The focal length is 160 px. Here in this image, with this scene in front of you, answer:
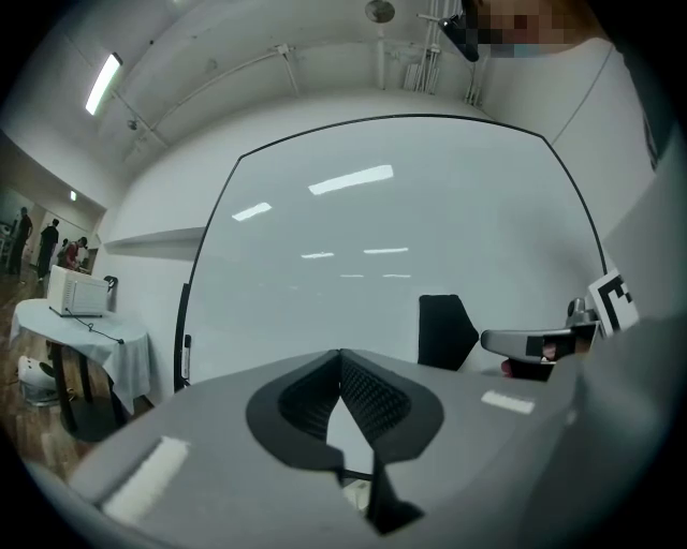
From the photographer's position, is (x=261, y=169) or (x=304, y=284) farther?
(x=261, y=169)

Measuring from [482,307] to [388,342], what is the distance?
16.5cm

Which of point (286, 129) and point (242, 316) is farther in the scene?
point (286, 129)

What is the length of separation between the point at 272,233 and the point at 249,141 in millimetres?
1153

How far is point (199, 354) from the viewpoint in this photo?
34.5 centimetres

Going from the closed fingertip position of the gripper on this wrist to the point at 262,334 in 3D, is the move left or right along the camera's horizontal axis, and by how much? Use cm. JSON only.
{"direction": "left", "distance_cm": 17.1}

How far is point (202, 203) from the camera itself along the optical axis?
30.31 inches

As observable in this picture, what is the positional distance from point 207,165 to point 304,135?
1.063 metres

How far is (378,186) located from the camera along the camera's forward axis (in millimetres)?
317

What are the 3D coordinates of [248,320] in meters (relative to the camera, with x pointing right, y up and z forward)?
(-0.204, -0.106, 0.321)

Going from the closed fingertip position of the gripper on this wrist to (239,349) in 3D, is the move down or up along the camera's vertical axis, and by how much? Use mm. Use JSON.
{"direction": "down", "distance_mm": 120}

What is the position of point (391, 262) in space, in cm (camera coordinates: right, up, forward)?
(8.5, 1.7, 27.0)

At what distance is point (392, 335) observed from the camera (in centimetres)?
23.9

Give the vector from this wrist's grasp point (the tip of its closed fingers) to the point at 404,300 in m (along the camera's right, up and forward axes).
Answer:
(0.093, 0.007, 0.138)

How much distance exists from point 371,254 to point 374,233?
0.141 ft

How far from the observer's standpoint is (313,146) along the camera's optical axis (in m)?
0.421

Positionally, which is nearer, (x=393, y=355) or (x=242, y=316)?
(x=393, y=355)

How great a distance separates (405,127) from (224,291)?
667mm

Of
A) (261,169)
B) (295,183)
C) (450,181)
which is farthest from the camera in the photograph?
(261,169)

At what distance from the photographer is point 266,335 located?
29.9 cm

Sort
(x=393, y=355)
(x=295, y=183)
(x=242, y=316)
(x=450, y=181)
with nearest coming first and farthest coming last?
(x=393, y=355), (x=450, y=181), (x=242, y=316), (x=295, y=183)

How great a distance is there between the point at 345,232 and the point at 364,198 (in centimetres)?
8.5

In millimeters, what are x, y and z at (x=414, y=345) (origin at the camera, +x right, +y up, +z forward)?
(113, -114, 225)

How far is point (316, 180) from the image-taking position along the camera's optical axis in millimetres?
371

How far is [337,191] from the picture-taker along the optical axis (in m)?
0.342

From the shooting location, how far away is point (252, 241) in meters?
0.375

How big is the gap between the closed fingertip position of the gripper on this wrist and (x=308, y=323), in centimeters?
18.9
